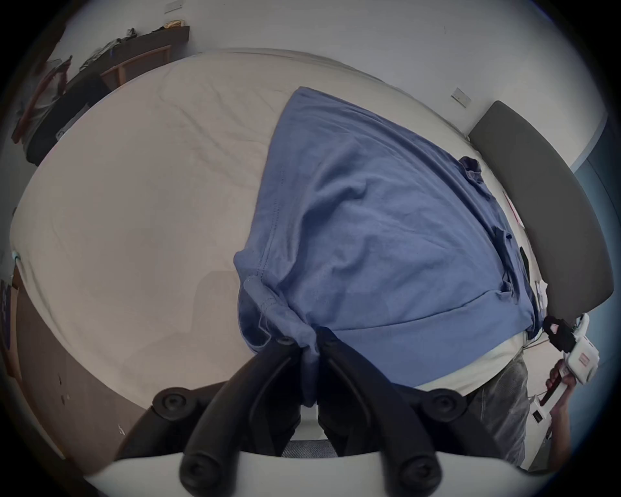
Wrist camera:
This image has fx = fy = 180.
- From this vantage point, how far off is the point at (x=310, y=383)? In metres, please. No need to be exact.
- 0.08 metres.
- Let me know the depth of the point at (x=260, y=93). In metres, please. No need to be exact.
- 0.25 metres.
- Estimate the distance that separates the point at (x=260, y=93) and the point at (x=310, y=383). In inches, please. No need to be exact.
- 16 inches.
